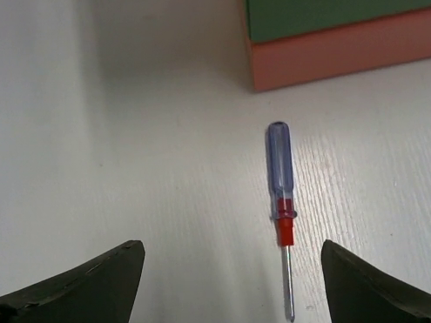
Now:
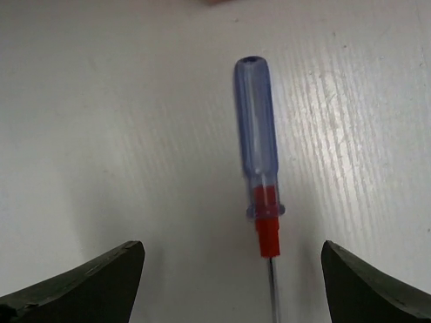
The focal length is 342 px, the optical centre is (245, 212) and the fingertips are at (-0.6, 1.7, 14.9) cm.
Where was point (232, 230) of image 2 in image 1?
[261, 229]
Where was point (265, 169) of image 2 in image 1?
[285, 187]
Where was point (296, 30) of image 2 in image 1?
[304, 110]
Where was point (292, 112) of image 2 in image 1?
[302, 156]
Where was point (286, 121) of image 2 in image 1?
[297, 161]
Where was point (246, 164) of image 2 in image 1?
[273, 184]
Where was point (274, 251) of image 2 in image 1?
[290, 242]
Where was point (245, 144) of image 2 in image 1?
[273, 171]
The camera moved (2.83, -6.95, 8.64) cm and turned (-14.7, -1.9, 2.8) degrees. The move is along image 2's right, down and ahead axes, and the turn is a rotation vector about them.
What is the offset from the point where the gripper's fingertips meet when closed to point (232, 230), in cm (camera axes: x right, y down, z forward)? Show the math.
Match in image 1: (261, 229)
Lens distortion: small
Corrected for the turn = (261, 229) rotated by (14.7, 1.9, -2.8) degrees = (272, 139)
Disparity in y = 139 − 230 = -91 px
Pixels from centre = 139 − 212 = -73 px
Depth = (focal length × move down − pixels from centre × move ahead) / disparity = (342 × (-6.95) − (-73) × 8.64) / (-91) = (-2376.9 − (-630.72)) / (-91) = -1746.18 / (-91) = 19.2 cm
Right of the camera = (x − centre x) × depth / focal length = (232 − 245) × 19.2 / 342 = -0.7 cm
Down from the camera = (y − centre y) × depth / focal length = (230 − 212) × 19.2 / 342 = 1.0 cm
Offset = (right, down, depth) − fingertips = (-0.7, 1.0, 19.2) − (-0.6, 1.7, 14.9) = (-0.1, -0.7, 4.3) cm
Between the fingers? no
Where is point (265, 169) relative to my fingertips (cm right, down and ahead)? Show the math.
Match in image 1: (285, 187)
Lens distortion: small
Corrected for the turn = (285, 187) rotated by (14.7, 1.9, -2.8) degrees = (296, 92)
Disparity in y = 92 − 169 = -77 px
Pixels from centre = 92 − 212 = -120 px
Depth = (focal length × move down − pixels from centre × move ahead) / disparity = (342 × (-6.95) − (-120) × 8.64) / (-77) = (-2376.9 − (-1036.8)) / (-77) = -1340.1 / (-77) = 17.4 cm
Right of the camera = (x − centre x) × depth / focal length = (265 − 245) × 17.4 / 342 = 1.0 cm
Down from the camera = (y − centre y) × depth / focal length = (169 − 212) × 17.4 / 342 = -2.2 cm
Offset = (right, down, depth) − fingertips = (1.0, -2.2, 17.4) − (-0.6, 1.7, 14.9) = (1.6, -3.9, 2.5) cm
Between the fingers? no
